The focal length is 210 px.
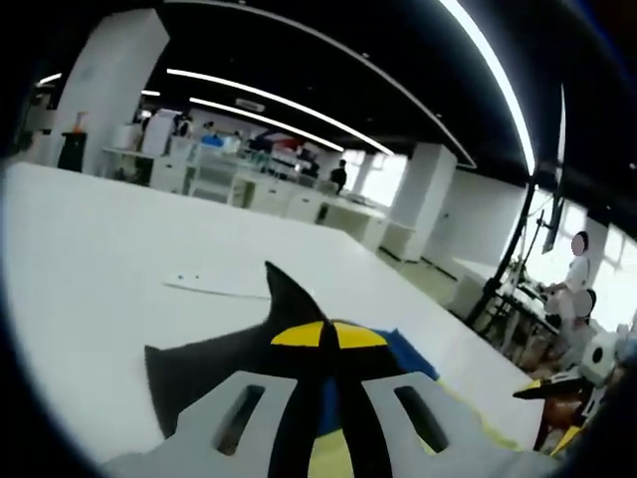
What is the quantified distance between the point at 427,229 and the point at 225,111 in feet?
21.30

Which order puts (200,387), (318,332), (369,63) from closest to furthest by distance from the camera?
(318,332)
(200,387)
(369,63)

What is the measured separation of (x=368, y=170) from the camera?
6.00m

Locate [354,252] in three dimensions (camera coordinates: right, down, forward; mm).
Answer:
(113, 75, 855)

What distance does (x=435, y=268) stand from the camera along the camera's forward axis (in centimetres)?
442.1

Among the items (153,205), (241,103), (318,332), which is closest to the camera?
(318,332)

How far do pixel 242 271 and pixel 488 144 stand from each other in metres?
4.46

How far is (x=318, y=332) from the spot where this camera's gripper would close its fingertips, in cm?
2.9

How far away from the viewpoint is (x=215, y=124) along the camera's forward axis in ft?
16.97

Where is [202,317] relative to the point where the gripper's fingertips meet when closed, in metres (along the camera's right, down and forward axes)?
(-0.182, 0.073, 0.133)

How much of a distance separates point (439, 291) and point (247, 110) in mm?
6727

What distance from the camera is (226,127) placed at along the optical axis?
17.514ft

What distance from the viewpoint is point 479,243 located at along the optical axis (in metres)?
3.68

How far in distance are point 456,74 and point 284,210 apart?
278.2cm

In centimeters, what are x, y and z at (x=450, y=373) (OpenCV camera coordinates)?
(23.9, 27.1, 29.0)

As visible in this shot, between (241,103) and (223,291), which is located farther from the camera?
(241,103)

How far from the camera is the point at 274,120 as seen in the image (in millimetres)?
5645

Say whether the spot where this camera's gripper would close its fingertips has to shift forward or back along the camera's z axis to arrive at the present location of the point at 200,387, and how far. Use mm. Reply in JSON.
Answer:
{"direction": "forward", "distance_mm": 24}

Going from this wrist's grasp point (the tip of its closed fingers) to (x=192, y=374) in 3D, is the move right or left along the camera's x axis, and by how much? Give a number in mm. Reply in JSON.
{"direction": "left", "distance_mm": 145}

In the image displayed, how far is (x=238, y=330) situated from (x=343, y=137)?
6.59 m

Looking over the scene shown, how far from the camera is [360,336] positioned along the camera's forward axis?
0.300ft

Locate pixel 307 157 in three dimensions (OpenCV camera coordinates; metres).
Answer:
(-0.511, -1.952, 5.178)

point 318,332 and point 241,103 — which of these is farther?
point 241,103

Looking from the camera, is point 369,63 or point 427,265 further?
point 427,265

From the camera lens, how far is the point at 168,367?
0.15m

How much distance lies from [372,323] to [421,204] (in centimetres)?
410.8

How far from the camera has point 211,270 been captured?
378mm
